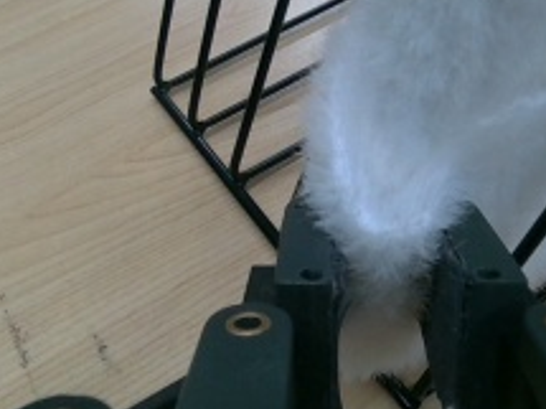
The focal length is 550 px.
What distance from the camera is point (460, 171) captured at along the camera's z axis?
97 millimetres

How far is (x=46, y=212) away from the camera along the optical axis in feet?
0.672

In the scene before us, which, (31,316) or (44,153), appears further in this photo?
(44,153)

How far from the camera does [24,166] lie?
0.721 feet

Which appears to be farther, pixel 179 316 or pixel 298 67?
pixel 298 67

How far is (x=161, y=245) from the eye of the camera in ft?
0.624

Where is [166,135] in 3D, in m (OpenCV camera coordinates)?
(-0.041, -0.027, 0.220)

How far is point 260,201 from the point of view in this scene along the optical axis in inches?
7.69

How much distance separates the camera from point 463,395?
75 millimetres

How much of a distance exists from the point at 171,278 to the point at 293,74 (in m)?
0.099

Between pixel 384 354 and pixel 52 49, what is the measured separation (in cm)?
22.3

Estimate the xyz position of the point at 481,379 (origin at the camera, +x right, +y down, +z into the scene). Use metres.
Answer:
(0.029, 0.024, 0.074)

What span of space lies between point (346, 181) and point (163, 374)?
100 millimetres

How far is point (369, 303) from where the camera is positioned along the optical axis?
0.092 m

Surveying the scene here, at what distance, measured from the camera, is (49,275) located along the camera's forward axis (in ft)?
0.620

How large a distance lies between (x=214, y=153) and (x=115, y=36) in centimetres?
9.3

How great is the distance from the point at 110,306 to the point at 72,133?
82mm

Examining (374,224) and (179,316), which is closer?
(374,224)

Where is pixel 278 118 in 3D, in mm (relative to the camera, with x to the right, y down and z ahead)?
(2, -34, 218)

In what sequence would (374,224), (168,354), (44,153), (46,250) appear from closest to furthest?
1. (374,224)
2. (168,354)
3. (46,250)
4. (44,153)

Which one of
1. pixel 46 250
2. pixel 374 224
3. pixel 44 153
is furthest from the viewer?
pixel 44 153

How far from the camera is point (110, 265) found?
0.188 m

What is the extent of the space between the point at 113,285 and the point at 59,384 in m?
0.033
